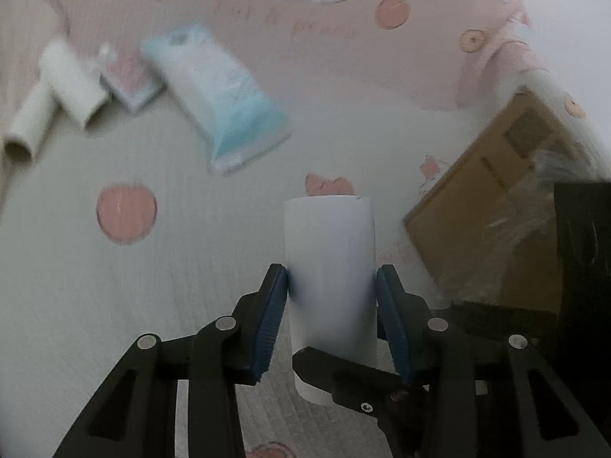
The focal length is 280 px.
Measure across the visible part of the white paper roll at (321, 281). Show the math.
Physical size ≈ 3.6 cm
Edge pixels: (289, 283), (374, 280)
Size in pixels = √((374 − 289)² + (283 − 280)²) = 85 px
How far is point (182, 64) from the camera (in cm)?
21.1
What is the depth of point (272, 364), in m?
0.16
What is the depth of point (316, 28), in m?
0.35
